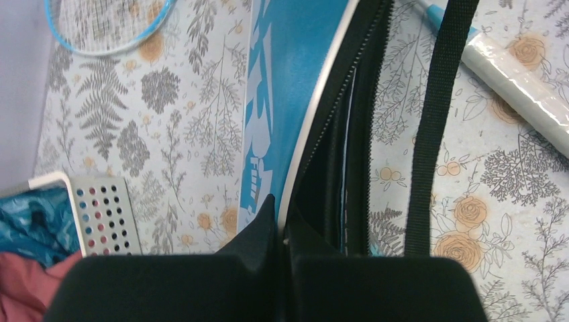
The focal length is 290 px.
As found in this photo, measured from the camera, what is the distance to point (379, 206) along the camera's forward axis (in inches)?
11.49

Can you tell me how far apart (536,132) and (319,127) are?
249 millimetres

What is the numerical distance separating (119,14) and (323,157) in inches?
16.11

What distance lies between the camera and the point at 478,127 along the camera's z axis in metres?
0.26

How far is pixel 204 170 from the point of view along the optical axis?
0.35 m

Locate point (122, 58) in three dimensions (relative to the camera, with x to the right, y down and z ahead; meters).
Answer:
(-0.223, -0.144, 0.390)

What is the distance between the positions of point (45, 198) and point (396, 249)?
38.5 centimetres

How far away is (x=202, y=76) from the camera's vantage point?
35.1 cm

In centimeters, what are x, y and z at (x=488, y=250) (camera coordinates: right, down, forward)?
(18.6, 8.0, 26.3)

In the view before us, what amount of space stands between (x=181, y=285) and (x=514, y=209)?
0.31 meters

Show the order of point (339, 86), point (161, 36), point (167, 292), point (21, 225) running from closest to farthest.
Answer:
point (167, 292) → point (339, 86) → point (21, 225) → point (161, 36)

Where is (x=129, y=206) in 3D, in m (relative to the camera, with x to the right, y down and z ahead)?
(-0.212, 0.057, 0.388)

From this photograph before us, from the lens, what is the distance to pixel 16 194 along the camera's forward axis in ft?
1.09

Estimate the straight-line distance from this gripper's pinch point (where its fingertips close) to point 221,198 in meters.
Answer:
0.21

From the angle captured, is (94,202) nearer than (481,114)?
No

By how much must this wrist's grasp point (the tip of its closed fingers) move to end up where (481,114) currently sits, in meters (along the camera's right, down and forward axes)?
(0.181, -0.064, 0.112)

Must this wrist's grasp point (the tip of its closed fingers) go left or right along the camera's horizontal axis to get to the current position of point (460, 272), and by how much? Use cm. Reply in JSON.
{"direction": "right", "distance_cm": 2.3}

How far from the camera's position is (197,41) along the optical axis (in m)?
0.35

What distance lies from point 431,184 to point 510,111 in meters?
0.09

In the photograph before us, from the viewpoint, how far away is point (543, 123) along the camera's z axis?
0.761 feet

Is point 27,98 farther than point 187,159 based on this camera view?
Yes

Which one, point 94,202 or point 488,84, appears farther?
point 94,202

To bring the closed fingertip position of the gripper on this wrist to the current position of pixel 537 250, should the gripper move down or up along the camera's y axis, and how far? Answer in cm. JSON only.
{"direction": "down", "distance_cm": 5.8}

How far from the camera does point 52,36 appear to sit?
430 mm

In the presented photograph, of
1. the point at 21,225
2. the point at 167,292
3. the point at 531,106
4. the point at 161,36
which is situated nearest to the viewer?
the point at 167,292

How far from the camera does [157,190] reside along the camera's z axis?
378 millimetres

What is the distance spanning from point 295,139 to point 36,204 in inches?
14.11
